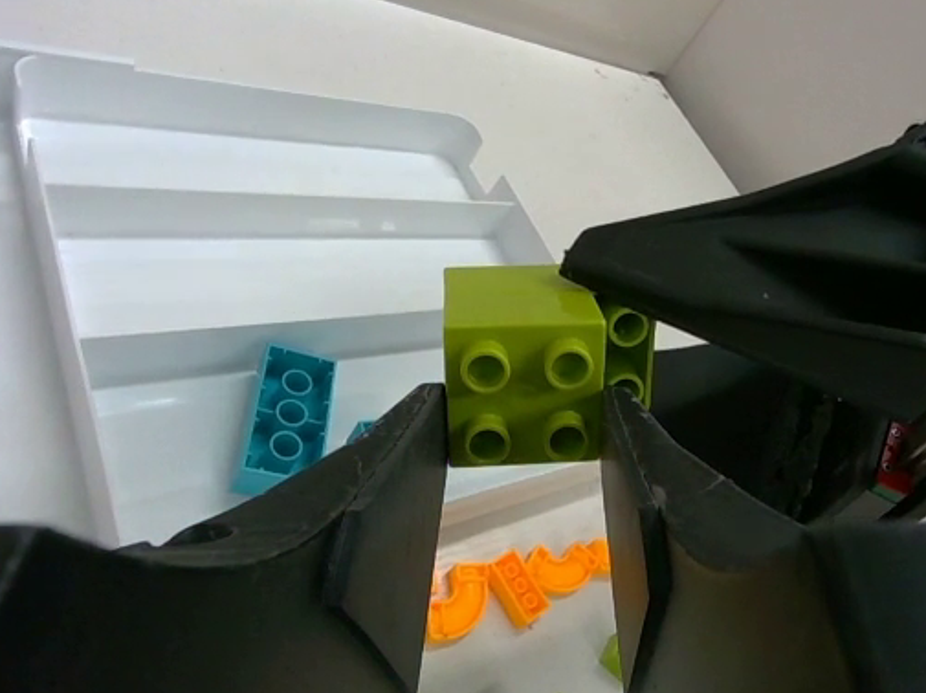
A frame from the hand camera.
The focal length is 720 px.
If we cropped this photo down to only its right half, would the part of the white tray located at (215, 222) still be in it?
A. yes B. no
B.
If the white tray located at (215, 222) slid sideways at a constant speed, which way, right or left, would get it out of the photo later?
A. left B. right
B.
